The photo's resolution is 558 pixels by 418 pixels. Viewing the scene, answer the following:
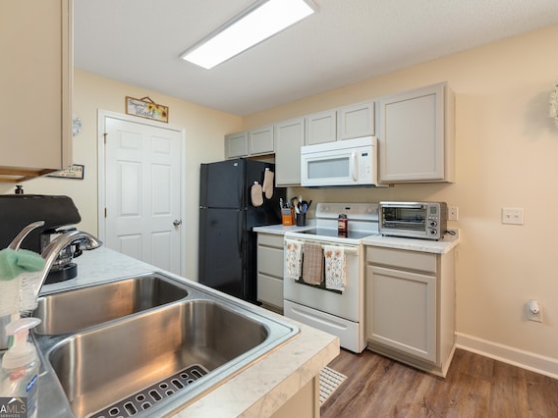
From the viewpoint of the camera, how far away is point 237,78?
2.76 meters

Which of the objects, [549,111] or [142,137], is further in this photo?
[142,137]

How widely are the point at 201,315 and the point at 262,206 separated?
7.27 feet

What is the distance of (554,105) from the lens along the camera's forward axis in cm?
181

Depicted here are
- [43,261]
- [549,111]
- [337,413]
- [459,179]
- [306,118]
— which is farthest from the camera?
[306,118]

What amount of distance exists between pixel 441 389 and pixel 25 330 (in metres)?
2.19

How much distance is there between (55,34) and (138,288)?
952 millimetres

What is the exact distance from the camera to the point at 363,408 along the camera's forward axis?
1.61m

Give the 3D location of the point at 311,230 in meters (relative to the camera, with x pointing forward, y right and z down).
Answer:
(2.95, 0.35, 0.23)

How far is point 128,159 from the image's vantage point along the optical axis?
2928 mm

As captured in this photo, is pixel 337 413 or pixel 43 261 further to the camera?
pixel 337 413

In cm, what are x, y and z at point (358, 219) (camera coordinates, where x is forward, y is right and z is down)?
(280, 80, 11)

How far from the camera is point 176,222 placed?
330 centimetres

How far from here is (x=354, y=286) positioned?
2.17 meters

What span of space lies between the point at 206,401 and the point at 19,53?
985 millimetres

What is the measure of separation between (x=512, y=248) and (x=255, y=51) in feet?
8.20

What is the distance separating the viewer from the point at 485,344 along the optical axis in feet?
7.06

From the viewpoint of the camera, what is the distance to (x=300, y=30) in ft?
6.47

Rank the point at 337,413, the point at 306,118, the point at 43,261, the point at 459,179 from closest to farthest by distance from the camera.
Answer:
the point at 43,261
the point at 337,413
the point at 459,179
the point at 306,118

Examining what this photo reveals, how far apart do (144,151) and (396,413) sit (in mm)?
3157

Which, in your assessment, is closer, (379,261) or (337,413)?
(337,413)

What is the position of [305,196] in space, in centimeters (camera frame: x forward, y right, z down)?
(331, 31, -15)

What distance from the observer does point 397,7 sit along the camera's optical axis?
1.74 meters
